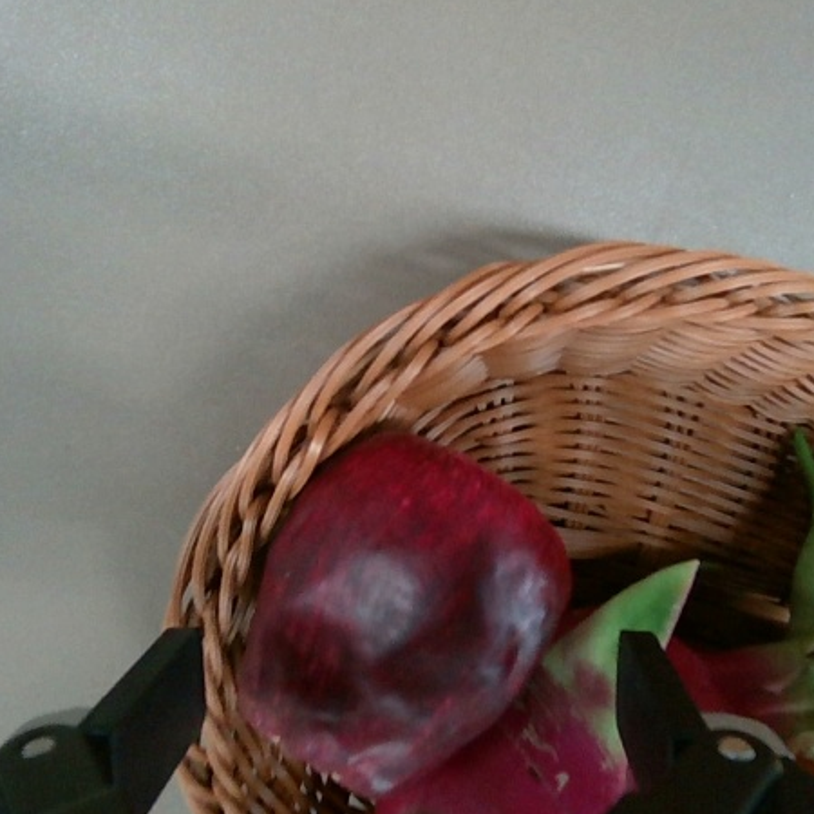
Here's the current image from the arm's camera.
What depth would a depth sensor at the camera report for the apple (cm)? roughly 14.9 cm
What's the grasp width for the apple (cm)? roughly 6.5 cm
